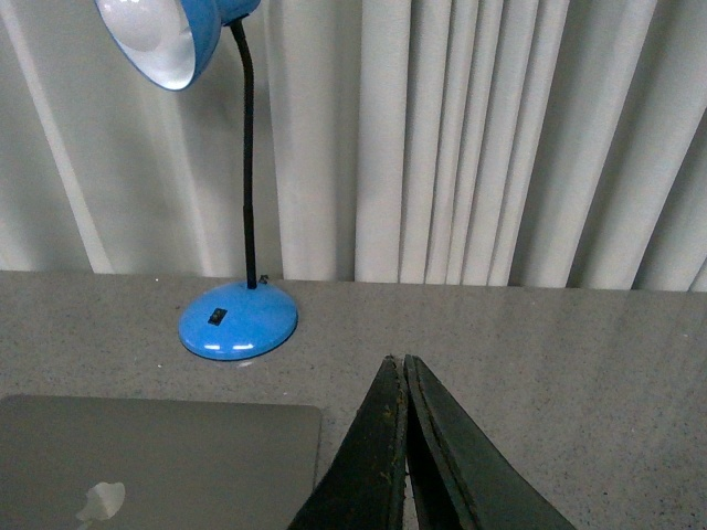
Please identify which of the spot at column 116, row 340 and the spot at column 517, row 443 is nearest the camera.
the spot at column 517, row 443
How far from the camera would you say the spot at column 171, row 201 is (inches)?
24.7 inches
Depth check: which is nearer the camera, the spot at column 166, row 210 or the spot at column 145, row 35?
the spot at column 145, row 35
How far does the spot at column 557, row 308 lie from the point of view of this shot (inches)?
22.4 inches
Can you tell how far the spot at column 346, row 359 is from the camera (inches)?
19.0 inches
What distance separates the spot at column 116, row 340 from the spot at column 346, row 359 (inches)?
10.5 inches
